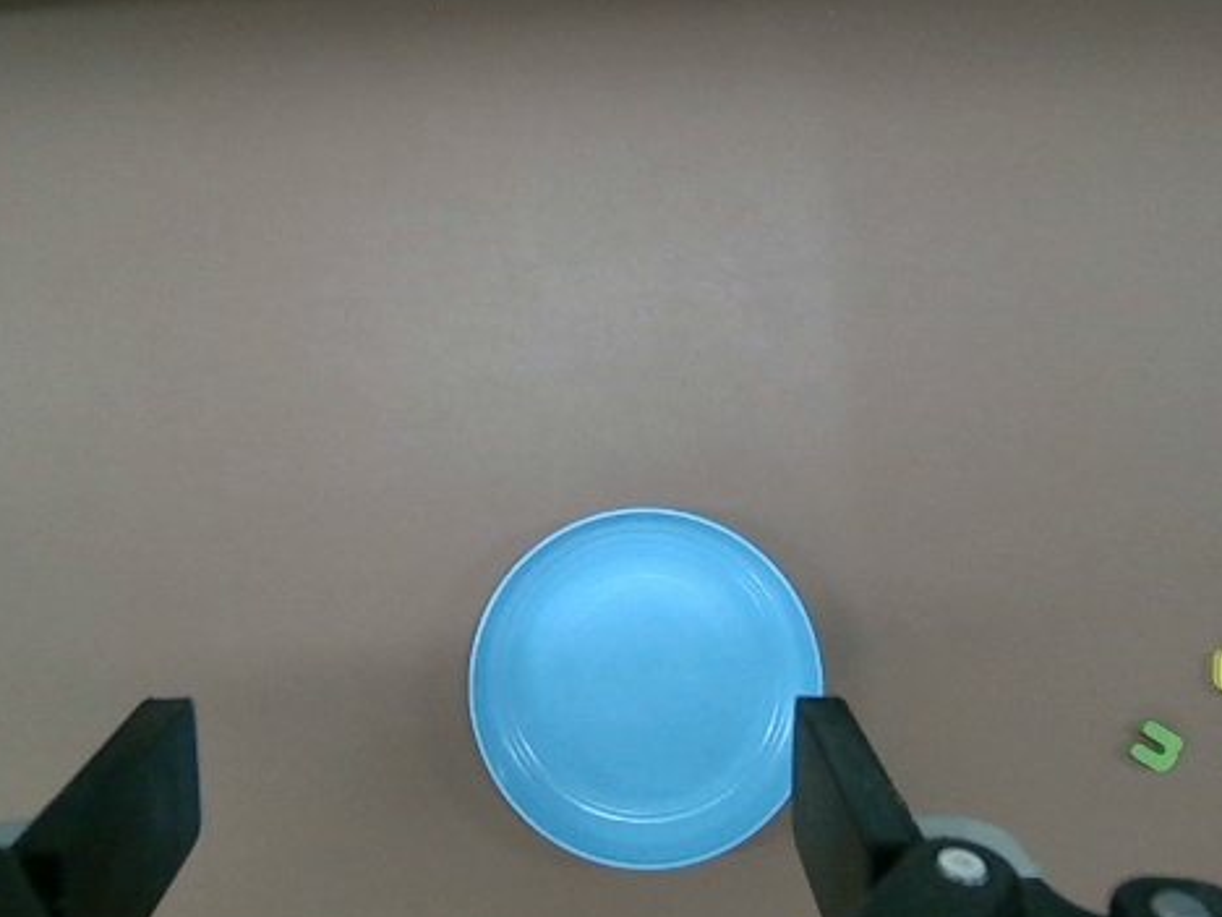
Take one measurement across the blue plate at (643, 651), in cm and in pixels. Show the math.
Real span ≈ 20.1 cm
Edges: (586, 858), (695, 514)
Span in the image = √((695 − 586)² + (858 − 514)²) = 361 px
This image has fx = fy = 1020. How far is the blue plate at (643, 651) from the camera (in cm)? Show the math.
Distance = focal length × real span ÷ span in the image = 1020 × 20.1 ÷ 361 = 56.8 cm
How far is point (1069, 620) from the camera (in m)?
0.585
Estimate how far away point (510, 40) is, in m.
0.632
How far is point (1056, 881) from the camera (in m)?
0.571
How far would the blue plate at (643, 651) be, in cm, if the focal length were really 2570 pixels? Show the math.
Distance = focal length × real span ÷ span in the image = 2570 × 20.1 ÷ 361 = 143.1 cm
